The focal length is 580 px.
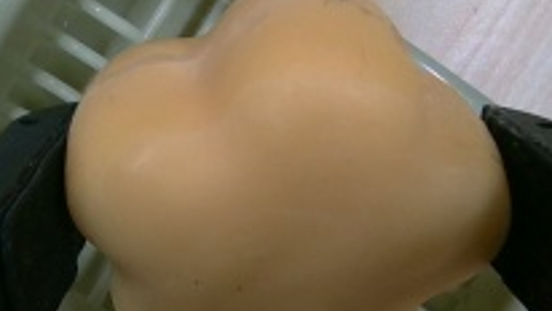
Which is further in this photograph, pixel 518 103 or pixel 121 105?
pixel 518 103

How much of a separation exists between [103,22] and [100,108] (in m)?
0.041

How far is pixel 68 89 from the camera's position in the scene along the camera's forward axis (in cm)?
11.4

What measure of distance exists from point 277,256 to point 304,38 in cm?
2.8

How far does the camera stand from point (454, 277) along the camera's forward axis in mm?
86

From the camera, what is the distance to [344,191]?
0.073 metres

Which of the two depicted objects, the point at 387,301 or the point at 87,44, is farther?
the point at 87,44

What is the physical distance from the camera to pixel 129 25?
0.374 feet

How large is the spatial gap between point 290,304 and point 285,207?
0.015 m

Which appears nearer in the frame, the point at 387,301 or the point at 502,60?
the point at 387,301

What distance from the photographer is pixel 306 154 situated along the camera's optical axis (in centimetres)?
7.0

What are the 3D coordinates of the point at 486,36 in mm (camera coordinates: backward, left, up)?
(-142, -50, 29)

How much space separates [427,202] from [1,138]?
62 mm

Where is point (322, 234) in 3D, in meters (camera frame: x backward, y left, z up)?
(-0.075, -0.006, -0.010)

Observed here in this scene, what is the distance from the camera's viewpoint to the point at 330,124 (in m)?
0.069

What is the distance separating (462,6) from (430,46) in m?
0.012

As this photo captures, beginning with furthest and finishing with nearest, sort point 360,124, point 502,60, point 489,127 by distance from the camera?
point 502,60
point 489,127
point 360,124

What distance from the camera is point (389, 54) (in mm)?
74

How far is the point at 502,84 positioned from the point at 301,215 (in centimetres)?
9.0

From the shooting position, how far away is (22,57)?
0.106 metres

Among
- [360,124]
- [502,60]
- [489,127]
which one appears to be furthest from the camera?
[502,60]

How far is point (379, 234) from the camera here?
0.076 metres

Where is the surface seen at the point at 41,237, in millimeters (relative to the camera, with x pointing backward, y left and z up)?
(-76, 32, -11)
